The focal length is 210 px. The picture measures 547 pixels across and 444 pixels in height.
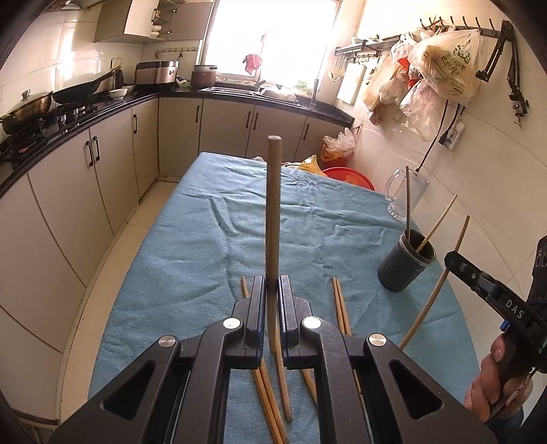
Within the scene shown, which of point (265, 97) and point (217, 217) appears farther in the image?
point (265, 97)

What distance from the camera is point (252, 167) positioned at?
22.34 inches

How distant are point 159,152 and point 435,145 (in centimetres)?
179.6

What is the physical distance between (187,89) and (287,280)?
1692 millimetres

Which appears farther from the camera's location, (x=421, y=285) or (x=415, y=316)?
(x=421, y=285)

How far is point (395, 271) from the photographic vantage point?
32.9cm

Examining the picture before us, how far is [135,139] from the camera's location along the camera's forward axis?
3.449 ft

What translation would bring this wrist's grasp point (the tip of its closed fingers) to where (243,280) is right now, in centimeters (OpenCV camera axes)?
(-4.0, 4.1, 16.1)

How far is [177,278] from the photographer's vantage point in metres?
0.269

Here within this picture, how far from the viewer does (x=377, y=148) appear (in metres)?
1.016

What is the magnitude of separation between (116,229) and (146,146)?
0.619 meters

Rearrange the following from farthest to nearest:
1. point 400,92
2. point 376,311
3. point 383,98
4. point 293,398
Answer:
point 383,98 → point 400,92 → point 376,311 → point 293,398

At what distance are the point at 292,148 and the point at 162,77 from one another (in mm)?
1121

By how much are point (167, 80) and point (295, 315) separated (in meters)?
1.690

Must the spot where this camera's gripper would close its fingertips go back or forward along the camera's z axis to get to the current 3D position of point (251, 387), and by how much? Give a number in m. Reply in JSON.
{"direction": "forward", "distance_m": 0.056}

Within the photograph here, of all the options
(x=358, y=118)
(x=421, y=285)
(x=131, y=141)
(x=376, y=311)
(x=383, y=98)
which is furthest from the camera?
(x=358, y=118)

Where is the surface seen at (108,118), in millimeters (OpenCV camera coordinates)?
(-810, -543, 702)

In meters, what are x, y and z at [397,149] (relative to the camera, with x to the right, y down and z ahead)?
(0.616, -0.384, 0.842)

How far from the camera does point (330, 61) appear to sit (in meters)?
1.394

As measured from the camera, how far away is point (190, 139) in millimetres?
1408

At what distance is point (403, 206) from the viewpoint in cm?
55.1

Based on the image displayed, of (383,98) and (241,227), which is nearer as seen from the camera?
(241,227)

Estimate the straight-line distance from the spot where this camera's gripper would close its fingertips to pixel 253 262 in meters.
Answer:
0.199

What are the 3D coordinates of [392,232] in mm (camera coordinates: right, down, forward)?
(324, 13, 497)

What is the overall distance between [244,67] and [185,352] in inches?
73.47

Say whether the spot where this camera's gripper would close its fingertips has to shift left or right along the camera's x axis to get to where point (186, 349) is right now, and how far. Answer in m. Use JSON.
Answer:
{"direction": "left", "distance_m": 0.032}

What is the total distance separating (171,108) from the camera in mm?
1222
